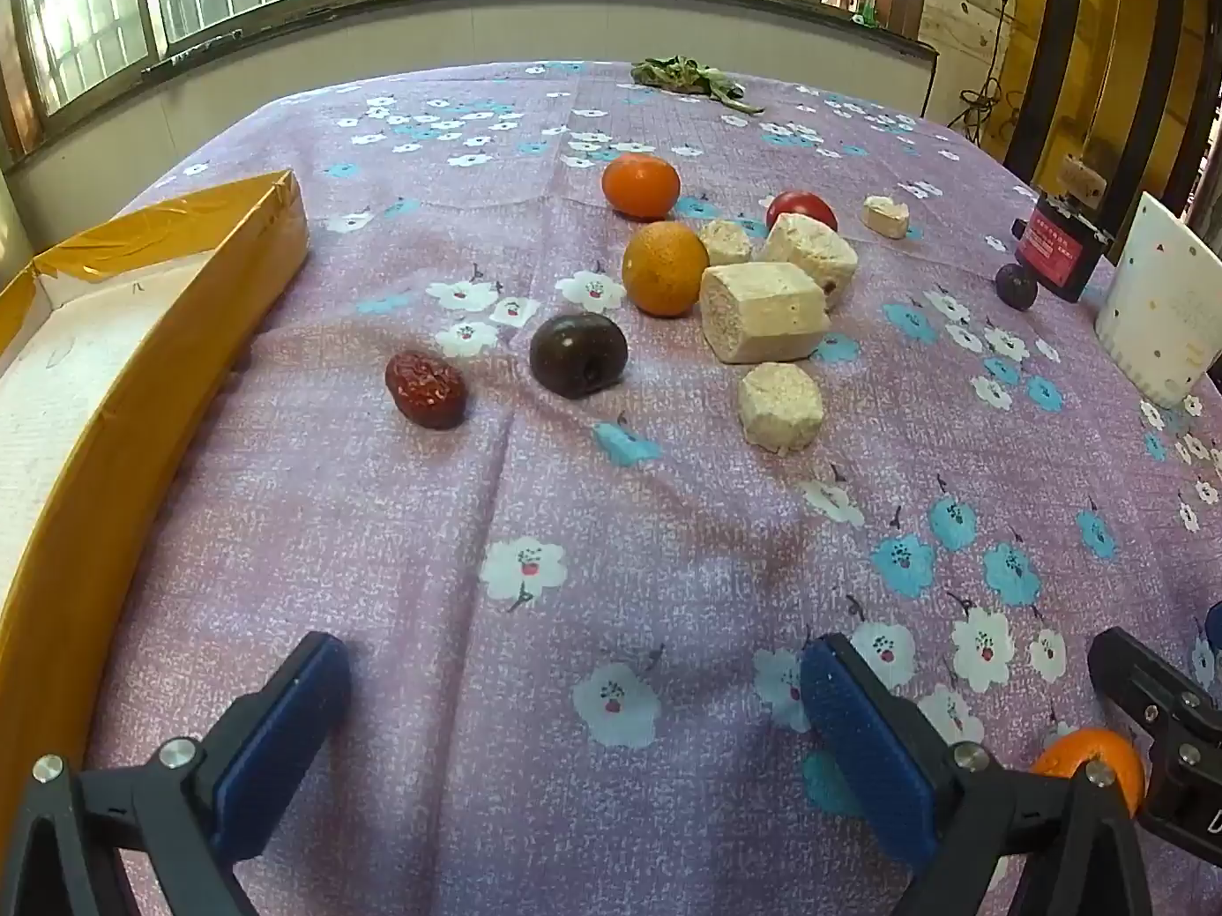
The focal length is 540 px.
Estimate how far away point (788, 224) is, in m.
0.17
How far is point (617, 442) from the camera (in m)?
0.14
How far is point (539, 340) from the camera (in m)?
0.15
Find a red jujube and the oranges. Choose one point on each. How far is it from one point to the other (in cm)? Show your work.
Red jujube: at (424, 390), depth ≈ 14.5 cm
Oranges: at (665, 269), depth ≈ 16.4 cm
Difference across the image ≈ 8.3 cm
Depth difference = 16.4 − 14.5 = 1.9 cm
Total distance = √(difference across the image² + depth difference²) = √(8.3² + 1.9²) = 8.5 cm
